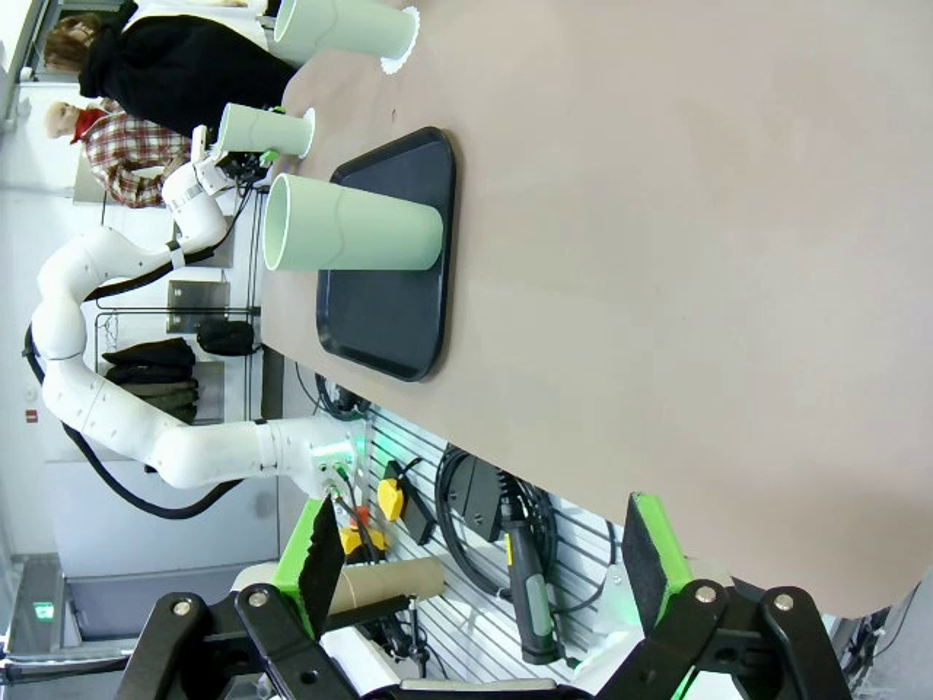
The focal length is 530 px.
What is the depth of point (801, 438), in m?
0.238
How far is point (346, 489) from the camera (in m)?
0.980
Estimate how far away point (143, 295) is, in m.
3.557
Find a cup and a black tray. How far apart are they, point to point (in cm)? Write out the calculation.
Cup: pixel (322, 225), depth ≈ 42.1 cm
Black tray: pixel (381, 317), depth ≈ 61.4 cm
Offset across the image ≈ 6.4 cm
Depth offset = 61.4 − 42.1 = 19.3 cm
Distance = √(offset across the image² + depth offset²) = √(6.4² + 19.3²) = 20.3 cm
